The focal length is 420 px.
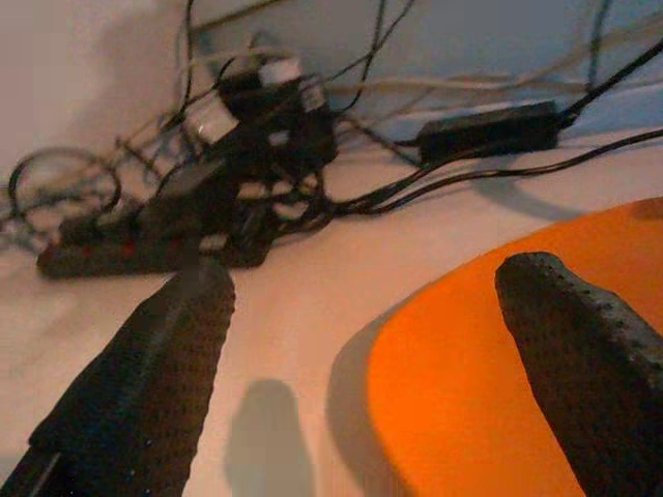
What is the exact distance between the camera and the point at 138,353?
6.5 cm

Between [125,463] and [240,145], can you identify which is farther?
[240,145]

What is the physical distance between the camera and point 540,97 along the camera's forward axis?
1.368 ft

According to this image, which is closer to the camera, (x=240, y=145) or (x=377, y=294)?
(x=377, y=294)

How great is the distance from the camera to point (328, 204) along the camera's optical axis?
15.80 inches

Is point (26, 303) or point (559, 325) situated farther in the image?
point (26, 303)

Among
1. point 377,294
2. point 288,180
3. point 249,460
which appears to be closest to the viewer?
point 249,460

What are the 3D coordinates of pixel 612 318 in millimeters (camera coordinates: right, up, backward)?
(46, -10, -67)

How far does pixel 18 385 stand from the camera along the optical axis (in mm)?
295

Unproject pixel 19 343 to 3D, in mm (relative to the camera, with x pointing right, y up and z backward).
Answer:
(-262, -73, -346)

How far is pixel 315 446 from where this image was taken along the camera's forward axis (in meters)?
0.184

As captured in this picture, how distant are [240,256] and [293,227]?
0.205 feet

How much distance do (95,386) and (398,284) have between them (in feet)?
0.757

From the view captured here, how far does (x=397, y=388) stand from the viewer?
17.9 cm

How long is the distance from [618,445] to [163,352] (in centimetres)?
7.1

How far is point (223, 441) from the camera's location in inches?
7.96

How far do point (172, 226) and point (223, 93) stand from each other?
241mm

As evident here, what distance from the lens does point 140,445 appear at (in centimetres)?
6.1

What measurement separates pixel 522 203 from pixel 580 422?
288mm

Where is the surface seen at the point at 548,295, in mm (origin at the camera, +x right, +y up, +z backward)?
(42, -8, -81)

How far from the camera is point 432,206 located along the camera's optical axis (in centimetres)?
36.7

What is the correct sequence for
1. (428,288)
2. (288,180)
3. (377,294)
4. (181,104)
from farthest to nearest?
1. (181,104)
2. (288,180)
3. (377,294)
4. (428,288)

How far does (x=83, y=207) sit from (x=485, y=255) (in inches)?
18.01
